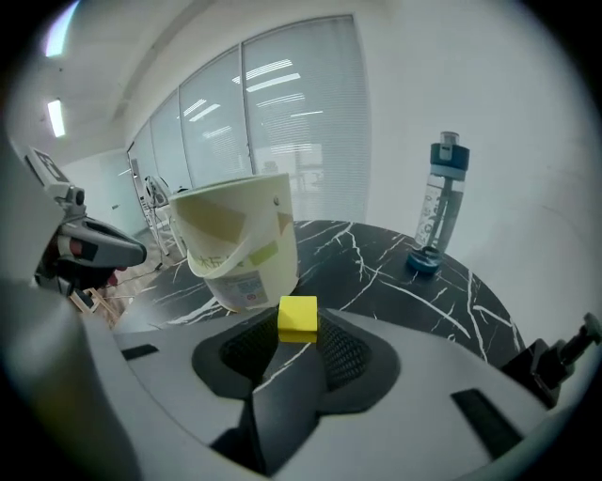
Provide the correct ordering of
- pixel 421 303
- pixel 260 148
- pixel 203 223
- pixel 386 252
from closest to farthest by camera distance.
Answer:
pixel 203 223 → pixel 421 303 → pixel 386 252 → pixel 260 148

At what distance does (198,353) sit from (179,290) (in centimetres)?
30.8

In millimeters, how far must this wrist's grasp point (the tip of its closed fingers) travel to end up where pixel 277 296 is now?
114

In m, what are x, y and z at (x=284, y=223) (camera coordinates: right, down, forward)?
(-0.020, -0.020, 0.184)

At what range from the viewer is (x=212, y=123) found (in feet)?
3.799

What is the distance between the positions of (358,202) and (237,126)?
137.8 cm

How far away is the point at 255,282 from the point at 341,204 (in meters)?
1.171

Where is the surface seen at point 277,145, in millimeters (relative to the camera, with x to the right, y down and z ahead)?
(-205, -830, 1126)

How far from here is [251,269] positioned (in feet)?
0.547

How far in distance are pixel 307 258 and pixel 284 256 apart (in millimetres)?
131

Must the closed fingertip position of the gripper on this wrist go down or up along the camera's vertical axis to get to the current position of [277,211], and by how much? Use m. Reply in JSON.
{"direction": "up", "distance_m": 0.084}

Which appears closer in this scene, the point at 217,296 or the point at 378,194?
the point at 217,296

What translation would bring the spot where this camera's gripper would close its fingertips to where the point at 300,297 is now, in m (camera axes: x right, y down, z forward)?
(0.007, -0.002, 0.011)

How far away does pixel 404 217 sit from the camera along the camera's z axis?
1023 mm

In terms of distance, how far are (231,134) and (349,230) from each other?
5.024 feet

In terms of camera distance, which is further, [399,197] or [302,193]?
[302,193]

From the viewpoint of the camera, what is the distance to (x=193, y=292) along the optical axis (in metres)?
0.240

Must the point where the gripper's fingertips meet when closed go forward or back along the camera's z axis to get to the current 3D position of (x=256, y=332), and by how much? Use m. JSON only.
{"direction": "back", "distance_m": 0.034}

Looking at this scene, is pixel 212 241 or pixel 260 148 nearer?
pixel 212 241

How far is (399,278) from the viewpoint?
0.775 ft

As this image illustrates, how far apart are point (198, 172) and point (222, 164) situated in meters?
0.460

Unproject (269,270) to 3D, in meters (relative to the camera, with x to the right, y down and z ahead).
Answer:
(-0.040, 0.042, 0.183)

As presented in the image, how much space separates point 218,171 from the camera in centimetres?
142.9

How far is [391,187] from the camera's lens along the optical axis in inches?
38.09

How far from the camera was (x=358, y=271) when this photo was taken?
0.267 metres

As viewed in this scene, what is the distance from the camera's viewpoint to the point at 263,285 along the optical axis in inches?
7.34

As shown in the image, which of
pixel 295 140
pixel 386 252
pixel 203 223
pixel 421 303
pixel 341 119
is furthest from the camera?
pixel 295 140
